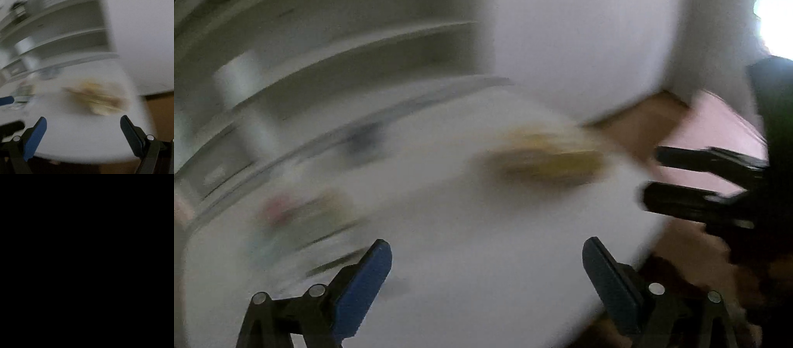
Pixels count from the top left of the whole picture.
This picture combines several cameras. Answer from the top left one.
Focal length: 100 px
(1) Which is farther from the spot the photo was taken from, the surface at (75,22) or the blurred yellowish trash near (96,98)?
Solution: surface at (75,22)
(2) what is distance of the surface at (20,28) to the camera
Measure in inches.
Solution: 17.7
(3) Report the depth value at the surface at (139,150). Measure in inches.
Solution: 2.3
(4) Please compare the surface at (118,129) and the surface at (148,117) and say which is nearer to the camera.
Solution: surface at (118,129)
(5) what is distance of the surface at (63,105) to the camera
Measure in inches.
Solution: 11.1
